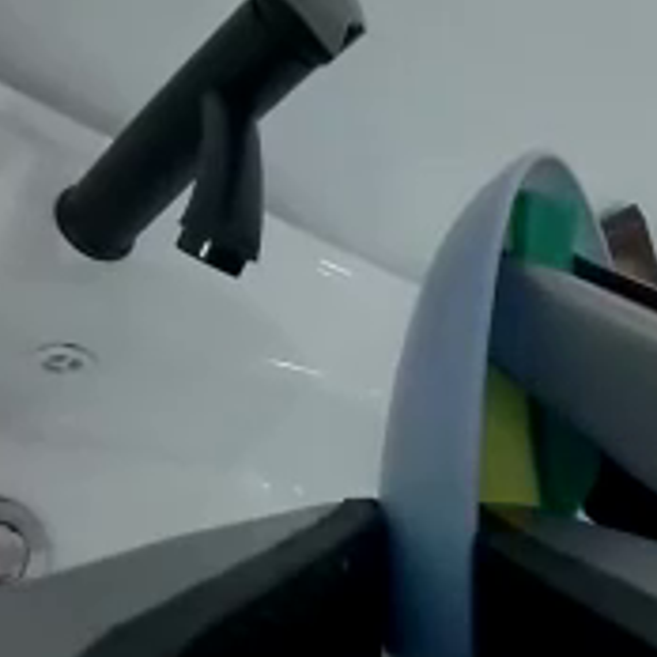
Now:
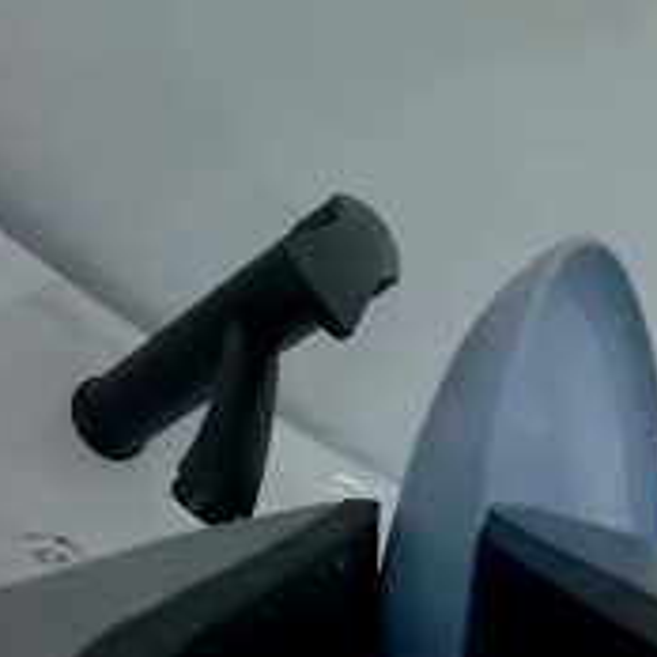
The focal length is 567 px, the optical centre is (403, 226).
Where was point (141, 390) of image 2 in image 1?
[122, 184]
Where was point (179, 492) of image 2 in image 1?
[185, 245]
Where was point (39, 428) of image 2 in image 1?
[31, 242]
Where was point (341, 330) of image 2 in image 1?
[327, 56]
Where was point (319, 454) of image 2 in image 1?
[301, 240]
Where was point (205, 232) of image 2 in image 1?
[159, 27]
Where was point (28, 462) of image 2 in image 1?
[26, 276]
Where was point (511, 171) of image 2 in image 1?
out of view
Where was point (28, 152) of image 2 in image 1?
out of view
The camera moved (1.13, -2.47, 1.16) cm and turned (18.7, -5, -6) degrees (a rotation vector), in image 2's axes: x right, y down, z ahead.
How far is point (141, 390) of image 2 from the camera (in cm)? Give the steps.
Same point in image 1: (122, 184)
Lens distortion: too large to triangulate
Depth ≈ 24.4 cm
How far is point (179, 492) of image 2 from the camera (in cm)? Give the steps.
Same point in image 1: (185, 245)
Lens distortion: too large to triangulate
Depth ≈ 15.9 cm
